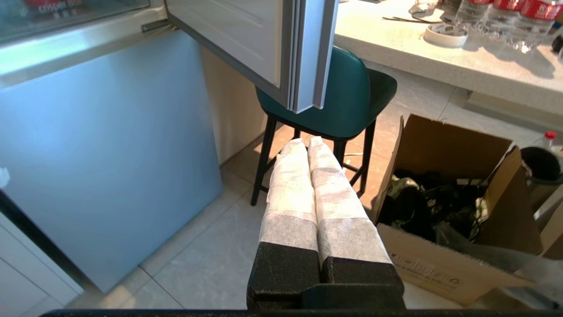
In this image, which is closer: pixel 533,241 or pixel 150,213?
pixel 533,241
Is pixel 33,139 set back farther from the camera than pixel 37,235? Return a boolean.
false
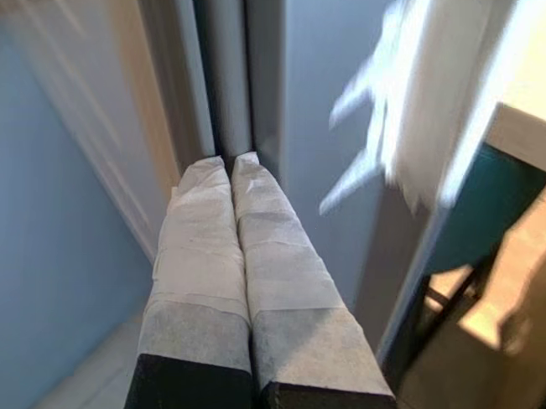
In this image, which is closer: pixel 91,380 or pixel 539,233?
pixel 91,380
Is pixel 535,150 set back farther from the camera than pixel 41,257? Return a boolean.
false
